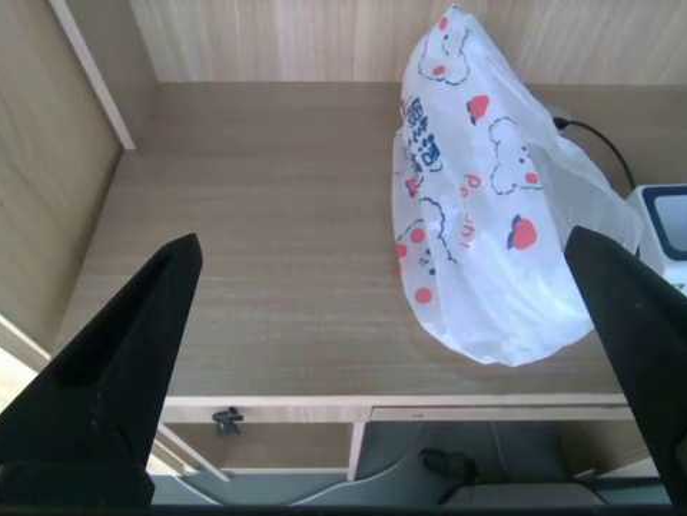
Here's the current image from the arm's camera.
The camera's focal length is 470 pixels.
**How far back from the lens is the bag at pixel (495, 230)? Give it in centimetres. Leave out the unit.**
40.8

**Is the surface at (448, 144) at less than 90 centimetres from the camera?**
Yes

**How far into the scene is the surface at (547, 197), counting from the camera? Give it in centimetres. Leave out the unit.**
39.4

